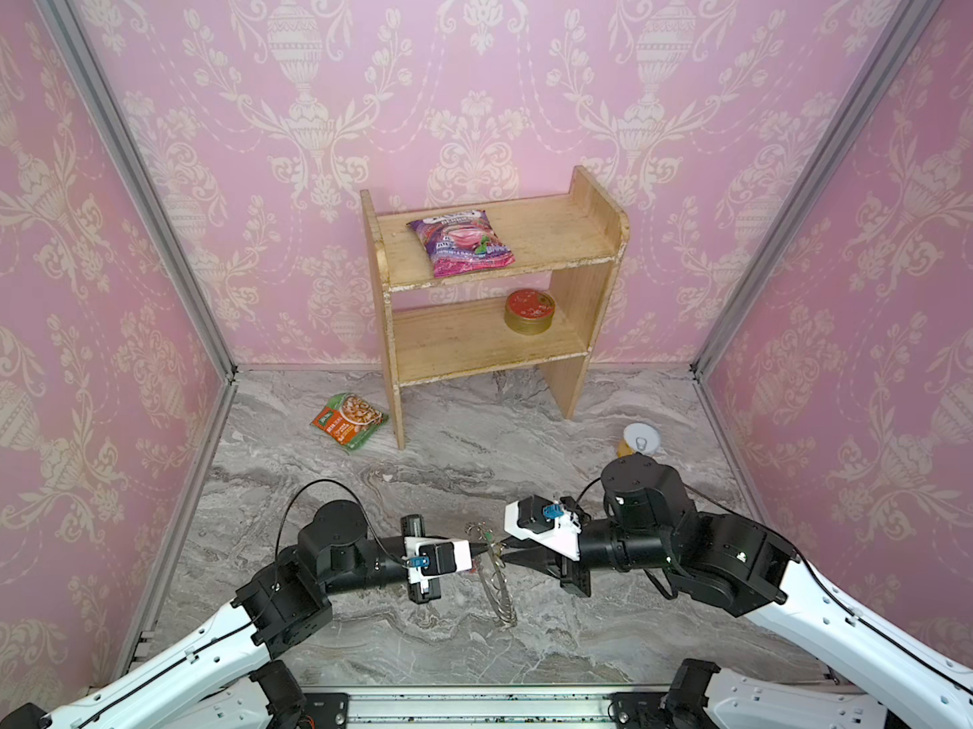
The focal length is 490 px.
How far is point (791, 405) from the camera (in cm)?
96.9
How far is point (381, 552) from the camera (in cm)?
50.5
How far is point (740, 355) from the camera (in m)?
1.13
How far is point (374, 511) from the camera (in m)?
0.98
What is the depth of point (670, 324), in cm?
118.6
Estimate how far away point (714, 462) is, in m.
1.05
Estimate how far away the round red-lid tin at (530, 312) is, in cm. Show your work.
Real size: about 10.5 cm
Opposite edges: (503, 312), (556, 312)
Apparent size = 556 - 503 = 53 px
Distance from the camera = focal length * real size / apparent size = 490 * 10.5 / 53 = 97.1 cm
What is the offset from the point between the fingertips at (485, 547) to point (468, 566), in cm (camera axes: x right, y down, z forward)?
-2.7, -0.9, -10.7
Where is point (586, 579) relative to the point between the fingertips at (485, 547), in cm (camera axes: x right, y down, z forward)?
11.2, 2.2, -5.5
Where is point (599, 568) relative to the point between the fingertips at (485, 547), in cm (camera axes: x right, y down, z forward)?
11.8, 0.1, -8.1
